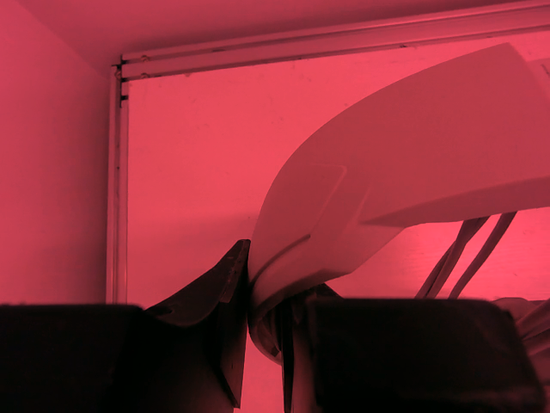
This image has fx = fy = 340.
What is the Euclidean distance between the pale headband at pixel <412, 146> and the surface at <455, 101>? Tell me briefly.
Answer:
Around 1.3 cm, point to point.
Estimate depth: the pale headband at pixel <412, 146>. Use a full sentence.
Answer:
The camera is 7.1 cm from the pale headband at pixel <412, 146>.
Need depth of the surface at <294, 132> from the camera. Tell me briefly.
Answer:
Approximately 45.4 cm.
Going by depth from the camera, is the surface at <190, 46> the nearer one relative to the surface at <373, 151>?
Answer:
Nope.
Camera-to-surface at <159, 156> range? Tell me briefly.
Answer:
47.5 cm, roughly.
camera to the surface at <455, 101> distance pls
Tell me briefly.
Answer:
Roughly 7.0 cm from the viewpoint.
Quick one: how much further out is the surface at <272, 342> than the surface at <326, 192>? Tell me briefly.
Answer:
Around 3.0 cm deeper.
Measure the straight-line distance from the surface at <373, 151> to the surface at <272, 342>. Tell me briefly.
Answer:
My estimate is 7.1 cm.
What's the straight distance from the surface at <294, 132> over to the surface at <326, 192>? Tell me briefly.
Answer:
38.7 cm or so.
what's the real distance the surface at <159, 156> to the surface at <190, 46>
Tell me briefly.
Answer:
The distance is about 18.3 cm.
